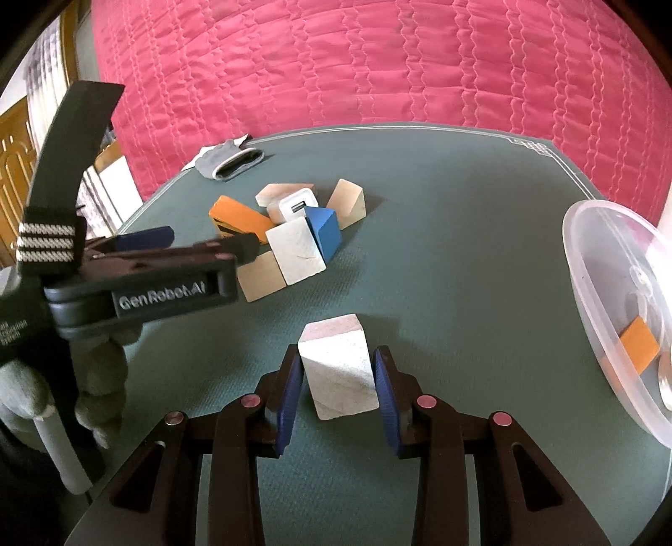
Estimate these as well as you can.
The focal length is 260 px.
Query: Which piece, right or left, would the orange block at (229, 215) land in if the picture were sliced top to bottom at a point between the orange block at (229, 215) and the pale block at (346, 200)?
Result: left
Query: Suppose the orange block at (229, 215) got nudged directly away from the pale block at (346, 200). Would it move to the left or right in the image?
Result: left
